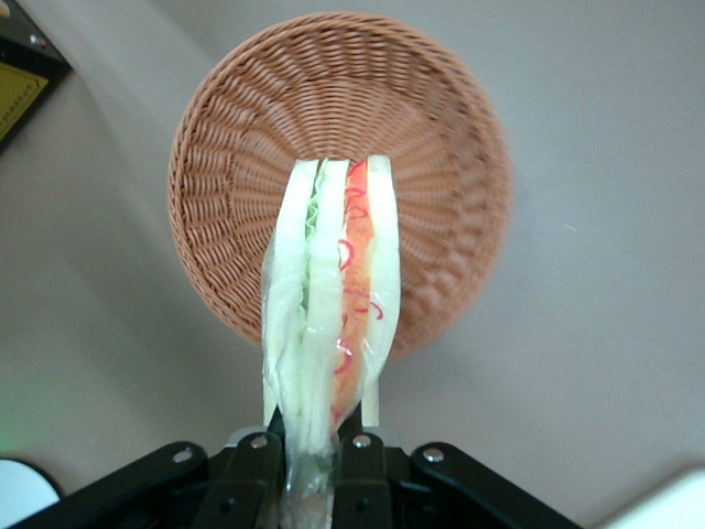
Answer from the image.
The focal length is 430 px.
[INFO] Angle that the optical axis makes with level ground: 78 degrees
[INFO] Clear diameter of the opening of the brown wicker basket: 27.1 cm
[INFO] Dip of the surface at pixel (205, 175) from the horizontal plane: 59 degrees
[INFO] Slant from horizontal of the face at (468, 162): 58 degrees
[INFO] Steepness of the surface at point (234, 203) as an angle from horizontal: 2 degrees
